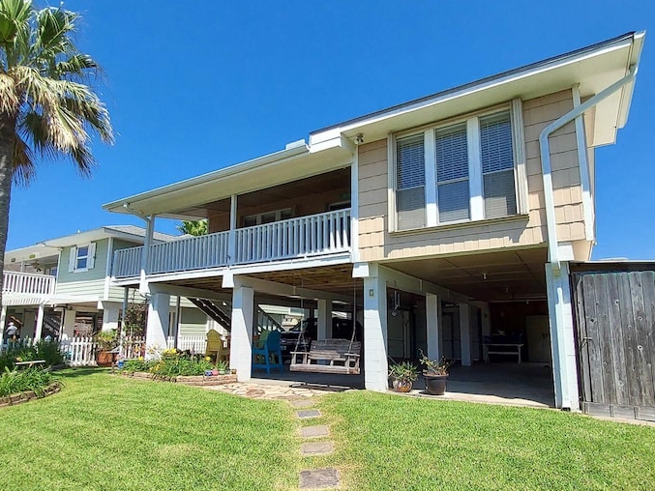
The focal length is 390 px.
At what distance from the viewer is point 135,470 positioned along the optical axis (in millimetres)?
4151

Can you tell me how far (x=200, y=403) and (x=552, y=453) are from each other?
5.69m

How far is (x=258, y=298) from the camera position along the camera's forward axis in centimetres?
1334

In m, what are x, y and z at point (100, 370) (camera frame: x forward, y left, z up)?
(12.29, 7.18, -4.01)

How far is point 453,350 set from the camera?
50.3 feet

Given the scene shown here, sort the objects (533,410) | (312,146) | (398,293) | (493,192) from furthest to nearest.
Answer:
(398,293) → (312,146) → (493,192) → (533,410)

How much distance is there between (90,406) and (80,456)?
2.64 meters

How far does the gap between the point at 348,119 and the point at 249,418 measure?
20.6 ft

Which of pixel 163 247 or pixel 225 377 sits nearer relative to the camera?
pixel 225 377

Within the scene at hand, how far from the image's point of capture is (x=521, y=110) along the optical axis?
280 inches

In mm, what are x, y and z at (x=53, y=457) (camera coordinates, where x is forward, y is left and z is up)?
(4575, 3255, -2544)

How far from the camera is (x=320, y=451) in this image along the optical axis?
4.73 metres

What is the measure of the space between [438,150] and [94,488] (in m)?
7.57

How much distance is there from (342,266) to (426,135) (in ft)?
11.2

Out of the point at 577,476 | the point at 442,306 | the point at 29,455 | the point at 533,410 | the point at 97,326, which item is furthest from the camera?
the point at 97,326

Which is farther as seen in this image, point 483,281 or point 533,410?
point 483,281

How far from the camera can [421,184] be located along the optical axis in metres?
7.96

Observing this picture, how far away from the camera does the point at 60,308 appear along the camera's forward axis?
2120cm

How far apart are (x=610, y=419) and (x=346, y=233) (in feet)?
19.2

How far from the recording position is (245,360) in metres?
10.2

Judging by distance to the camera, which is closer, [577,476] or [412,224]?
[577,476]

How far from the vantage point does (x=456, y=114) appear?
771 centimetres

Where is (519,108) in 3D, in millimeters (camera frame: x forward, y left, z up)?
(7083, -3486, 2456)
